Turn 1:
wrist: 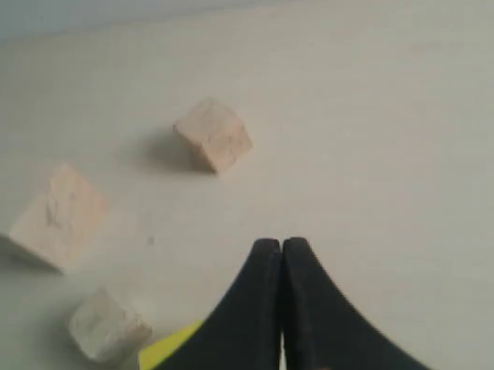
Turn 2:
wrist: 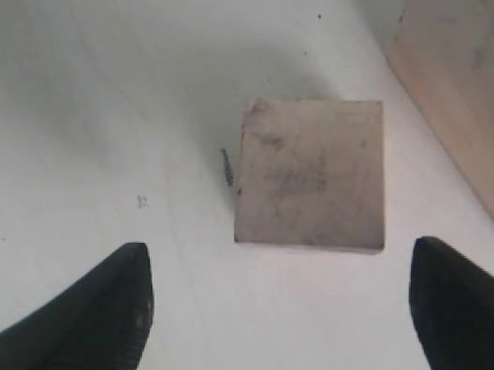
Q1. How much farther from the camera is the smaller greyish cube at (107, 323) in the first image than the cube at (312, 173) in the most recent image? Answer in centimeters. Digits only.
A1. 21.7

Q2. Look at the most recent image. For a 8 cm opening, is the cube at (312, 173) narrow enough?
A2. yes

